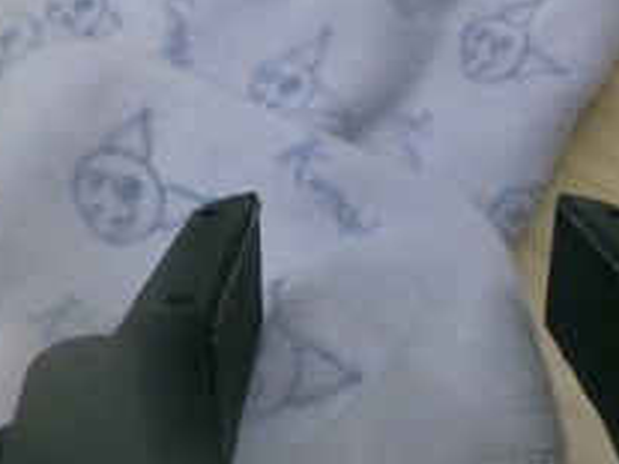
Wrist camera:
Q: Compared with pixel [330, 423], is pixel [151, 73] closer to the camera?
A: no
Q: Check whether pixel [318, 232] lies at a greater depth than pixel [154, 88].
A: no
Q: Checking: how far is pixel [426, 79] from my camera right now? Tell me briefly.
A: 169 millimeters from the camera.
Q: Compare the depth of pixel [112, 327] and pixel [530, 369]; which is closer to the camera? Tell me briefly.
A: Closer: pixel [530, 369]
